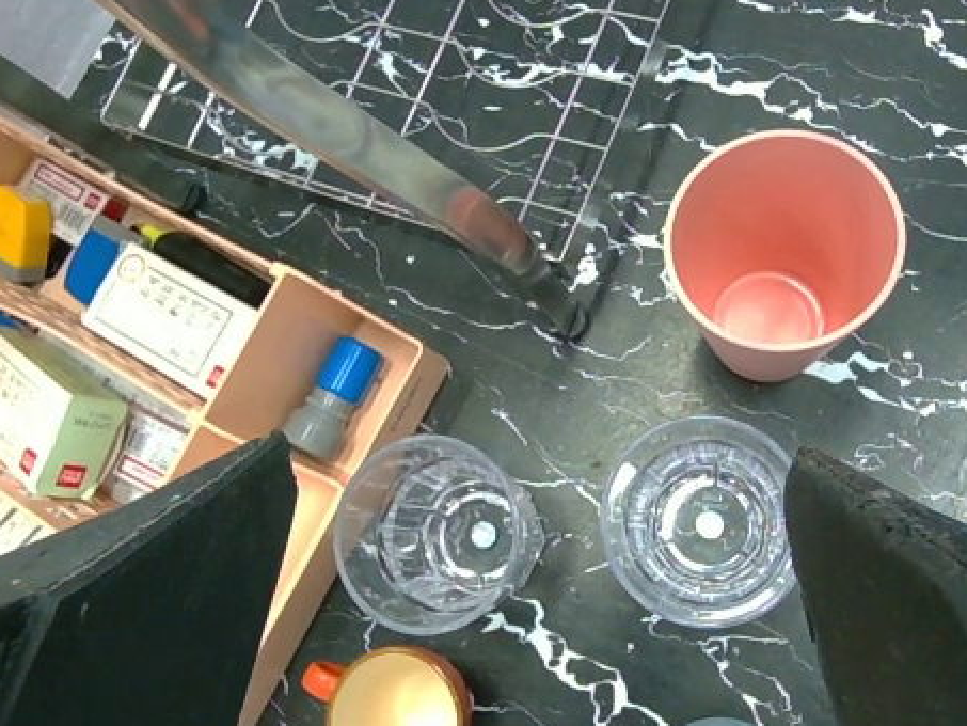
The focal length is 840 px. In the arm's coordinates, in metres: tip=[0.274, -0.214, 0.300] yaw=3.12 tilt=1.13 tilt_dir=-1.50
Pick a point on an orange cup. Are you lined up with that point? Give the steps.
Orange cup: pixel (400, 705)
Where the gripper would land if it went straight down: (644, 536)
Offset right in the picture ≈ -0.108 m
Offset up in the picture ≈ -0.077 m
Picture right, in the arm's axes = (cos(yaw), sin(yaw)) = (cos(3.12), sin(3.12)) = (-1.000, 0.022)
Picture up, in the arm's axes = (-sin(yaw), cos(yaw)) = (-0.022, -1.000)
Move = offset right * picture right + offset up * picture up = -0.108 * (-1.000, 0.022) + (-0.077) * (-0.022, -1.000) = (0.110, 0.075) m
Target = tip + move = (0.274, -0.214) + (0.110, 0.075) = (0.384, -0.139) m
Distance to move = sqrt(0.110^2 + 0.075^2) = 0.133 m
Lined up (within 0.02 m)? 0.133 >= 0.02, so no
